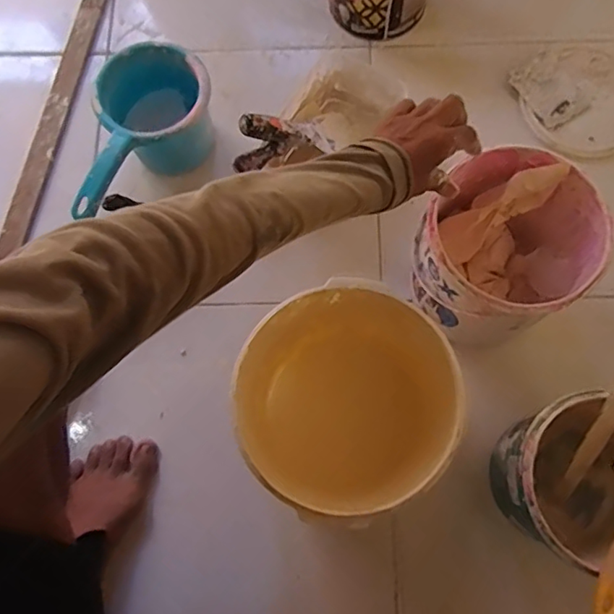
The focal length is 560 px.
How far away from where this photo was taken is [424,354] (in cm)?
64.3

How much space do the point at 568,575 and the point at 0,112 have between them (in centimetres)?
99.5

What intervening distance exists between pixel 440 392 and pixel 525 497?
5.78 inches

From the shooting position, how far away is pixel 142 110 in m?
0.751

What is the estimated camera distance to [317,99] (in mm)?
789

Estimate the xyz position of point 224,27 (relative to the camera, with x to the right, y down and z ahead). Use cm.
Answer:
(-12.9, -43.8, 86.5)

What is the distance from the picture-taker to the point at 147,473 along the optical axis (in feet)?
2.201

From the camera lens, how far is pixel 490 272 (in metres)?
0.689

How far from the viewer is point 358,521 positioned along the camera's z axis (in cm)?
48.4

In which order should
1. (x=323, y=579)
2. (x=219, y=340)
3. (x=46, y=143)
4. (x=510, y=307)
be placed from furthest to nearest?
(x=46, y=143)
(x=219, y=340)
(x=323, y=579)
(x=510, y=307)

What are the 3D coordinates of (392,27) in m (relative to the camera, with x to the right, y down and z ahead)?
(0.129, -0.423, 0.826)

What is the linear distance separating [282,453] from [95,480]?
23.3cm

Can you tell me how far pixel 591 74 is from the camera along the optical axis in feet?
2.659

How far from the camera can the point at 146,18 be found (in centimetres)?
87.0

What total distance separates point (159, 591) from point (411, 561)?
0.320 m

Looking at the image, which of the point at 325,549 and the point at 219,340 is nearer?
the point at 325,549

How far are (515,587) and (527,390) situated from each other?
243 millimetres

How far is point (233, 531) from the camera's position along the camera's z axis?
2.190 ft

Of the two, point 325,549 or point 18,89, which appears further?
point 18,89

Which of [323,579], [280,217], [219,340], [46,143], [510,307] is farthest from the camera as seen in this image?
[46,143]

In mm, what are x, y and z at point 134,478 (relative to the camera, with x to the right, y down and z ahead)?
(-206, 204, 674)

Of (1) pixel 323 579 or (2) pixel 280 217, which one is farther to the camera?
(1) pixel 323 579

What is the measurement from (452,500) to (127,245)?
61.2cm
